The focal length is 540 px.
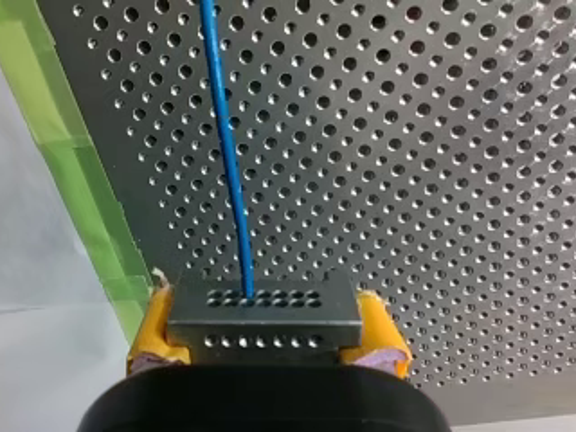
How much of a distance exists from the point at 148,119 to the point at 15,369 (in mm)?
337

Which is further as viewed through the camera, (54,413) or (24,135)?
(54,413)

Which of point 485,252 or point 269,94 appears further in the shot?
point 485,252

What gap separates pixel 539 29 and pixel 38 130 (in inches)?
12.77

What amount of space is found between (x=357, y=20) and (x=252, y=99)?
0.261 feet

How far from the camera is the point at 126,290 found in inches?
17.88

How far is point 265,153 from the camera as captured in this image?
14.79 inches

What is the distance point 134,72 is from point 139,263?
16.1cm

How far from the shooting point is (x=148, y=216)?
0.408 meters

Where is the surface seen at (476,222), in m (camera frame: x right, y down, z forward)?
(0.136, 0.005, 0.404)

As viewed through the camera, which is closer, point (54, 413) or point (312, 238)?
point (312, 238)

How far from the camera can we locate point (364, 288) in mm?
446

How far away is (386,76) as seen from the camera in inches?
13.51

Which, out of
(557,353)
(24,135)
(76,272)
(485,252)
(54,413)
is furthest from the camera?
(54,413)

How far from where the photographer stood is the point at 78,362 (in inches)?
20.36

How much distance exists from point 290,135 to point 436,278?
0.170 meters

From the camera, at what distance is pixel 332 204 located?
39.8 centimetres

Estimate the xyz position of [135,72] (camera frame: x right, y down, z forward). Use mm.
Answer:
(-97, -91, 345)

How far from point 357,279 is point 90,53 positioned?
0.257 metres

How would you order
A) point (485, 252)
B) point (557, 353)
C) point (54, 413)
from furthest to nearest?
point (54, 413)
point (557, 353)
point (485, 252)

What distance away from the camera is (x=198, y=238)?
0.419 metres

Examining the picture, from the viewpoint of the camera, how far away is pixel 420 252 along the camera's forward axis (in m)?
0.421

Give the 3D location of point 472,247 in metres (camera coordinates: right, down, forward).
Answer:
(0.138, 0.024, 0.416)
